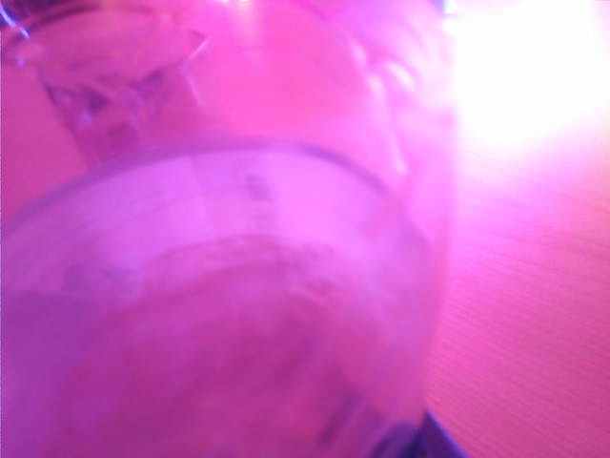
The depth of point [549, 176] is 0.263 m.
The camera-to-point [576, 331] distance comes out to 0.184 m.
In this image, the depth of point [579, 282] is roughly 0.202 m.
